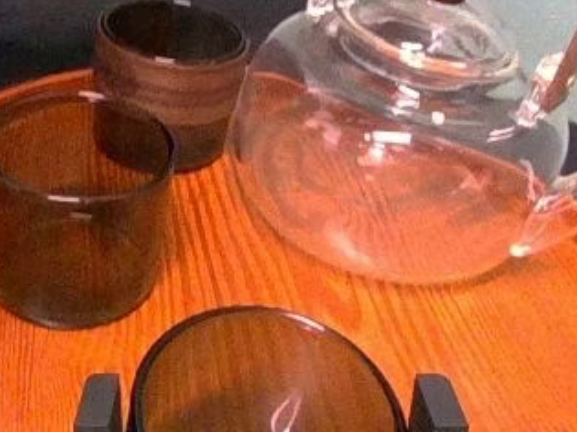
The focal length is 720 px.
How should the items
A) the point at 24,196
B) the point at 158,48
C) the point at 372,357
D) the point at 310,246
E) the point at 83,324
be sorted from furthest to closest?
the point at 158,48 > the point at 310,246 > the point at 372,357 > the point at 83,324 > the point at 24,196

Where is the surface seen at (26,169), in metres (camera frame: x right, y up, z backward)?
(-0.102, 0.018, -0.274)

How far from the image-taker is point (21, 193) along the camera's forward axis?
21.8cm

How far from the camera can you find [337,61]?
29.0cm

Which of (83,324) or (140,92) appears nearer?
(83,324)

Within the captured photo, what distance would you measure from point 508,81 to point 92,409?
203 mm

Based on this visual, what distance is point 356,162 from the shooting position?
28.3 cm

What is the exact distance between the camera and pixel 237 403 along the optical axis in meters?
0.200

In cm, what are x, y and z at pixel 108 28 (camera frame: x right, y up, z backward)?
(-8.4, 8.8, -32.8)

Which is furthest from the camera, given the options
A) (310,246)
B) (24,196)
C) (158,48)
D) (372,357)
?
(158,48)

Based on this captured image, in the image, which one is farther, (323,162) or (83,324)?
(323,162)

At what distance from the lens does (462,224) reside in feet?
0.954

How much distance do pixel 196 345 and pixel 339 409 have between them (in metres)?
0.041

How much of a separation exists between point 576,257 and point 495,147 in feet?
0.336

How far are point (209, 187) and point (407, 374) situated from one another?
12.5 cm

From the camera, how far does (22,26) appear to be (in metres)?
0.436

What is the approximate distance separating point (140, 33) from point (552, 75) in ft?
0.631

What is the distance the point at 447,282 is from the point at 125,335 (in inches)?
5.58

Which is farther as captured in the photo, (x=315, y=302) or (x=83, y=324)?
(x=315, y=302)

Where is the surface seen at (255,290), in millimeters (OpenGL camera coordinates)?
(-14, -29, -290)

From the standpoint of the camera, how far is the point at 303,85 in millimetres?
292

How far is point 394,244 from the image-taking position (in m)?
0.293

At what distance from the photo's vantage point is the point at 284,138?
0.294 metres
